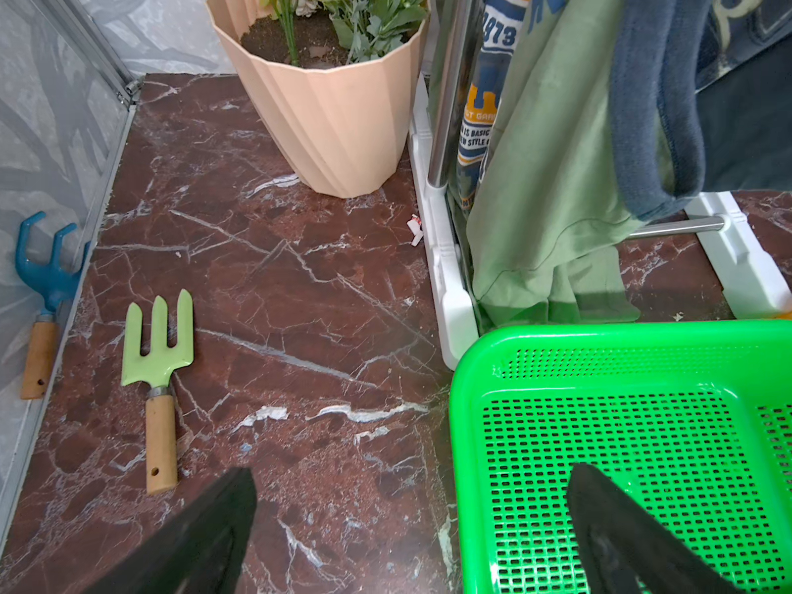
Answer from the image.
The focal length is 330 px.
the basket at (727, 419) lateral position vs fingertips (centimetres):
right by 35
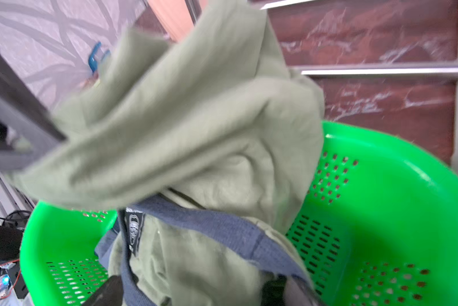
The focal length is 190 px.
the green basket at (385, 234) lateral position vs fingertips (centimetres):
right by 14
